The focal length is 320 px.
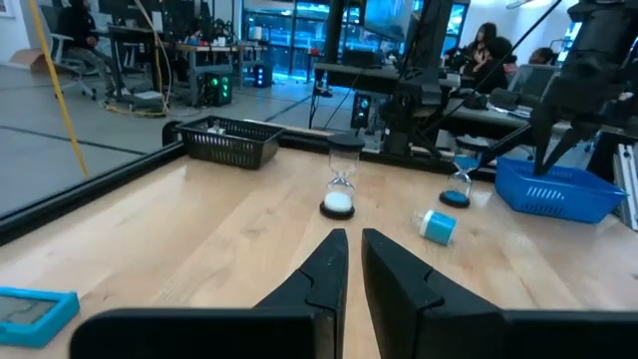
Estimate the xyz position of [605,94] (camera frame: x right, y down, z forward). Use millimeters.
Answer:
(315, -98, 354)

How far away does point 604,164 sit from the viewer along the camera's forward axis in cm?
55.1

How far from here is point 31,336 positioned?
20.1 cm

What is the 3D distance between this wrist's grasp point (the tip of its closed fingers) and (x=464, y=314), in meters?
0.064

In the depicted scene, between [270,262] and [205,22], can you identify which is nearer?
[270,262]

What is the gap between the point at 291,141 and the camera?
25.59 inches

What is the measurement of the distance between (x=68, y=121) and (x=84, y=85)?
3865 millimetres

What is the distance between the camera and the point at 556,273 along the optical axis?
1.149 feet

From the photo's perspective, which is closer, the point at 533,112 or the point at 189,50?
the point at 533,112

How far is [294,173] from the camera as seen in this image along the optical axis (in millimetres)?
535

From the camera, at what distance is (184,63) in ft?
13.997

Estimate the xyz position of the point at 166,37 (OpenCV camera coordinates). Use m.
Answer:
(-1.878, -1.766, 3.887)

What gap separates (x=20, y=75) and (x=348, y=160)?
637.0cm

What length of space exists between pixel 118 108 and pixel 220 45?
1.624m

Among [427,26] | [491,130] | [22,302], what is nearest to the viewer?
[22,302]

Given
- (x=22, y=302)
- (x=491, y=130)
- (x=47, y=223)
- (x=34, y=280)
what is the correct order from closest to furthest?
(x=22, y=302), (x=34, y=280), (x=47, y=223), (x=491, y=130)

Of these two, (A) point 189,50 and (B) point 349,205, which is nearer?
(B) point 349,205

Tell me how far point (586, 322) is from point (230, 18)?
512.7 cm

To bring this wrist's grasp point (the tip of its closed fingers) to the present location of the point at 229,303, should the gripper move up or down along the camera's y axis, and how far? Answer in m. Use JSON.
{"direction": "down", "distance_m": 0.078}

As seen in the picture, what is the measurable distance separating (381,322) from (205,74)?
4.810m

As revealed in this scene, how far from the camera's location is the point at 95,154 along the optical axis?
2.623 meters

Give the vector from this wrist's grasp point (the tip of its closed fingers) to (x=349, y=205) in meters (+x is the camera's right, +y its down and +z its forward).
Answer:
(0.025, 0.010, 0.306)

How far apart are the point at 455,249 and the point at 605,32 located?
299 millimetres

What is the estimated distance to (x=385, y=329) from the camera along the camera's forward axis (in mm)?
80

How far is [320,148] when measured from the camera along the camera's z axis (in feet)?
2.108

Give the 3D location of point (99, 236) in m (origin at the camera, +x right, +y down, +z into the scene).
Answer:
(-0.221, 0.054, 0.318)

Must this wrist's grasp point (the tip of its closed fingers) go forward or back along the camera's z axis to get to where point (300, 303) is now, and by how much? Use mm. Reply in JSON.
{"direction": "back", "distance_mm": 50}
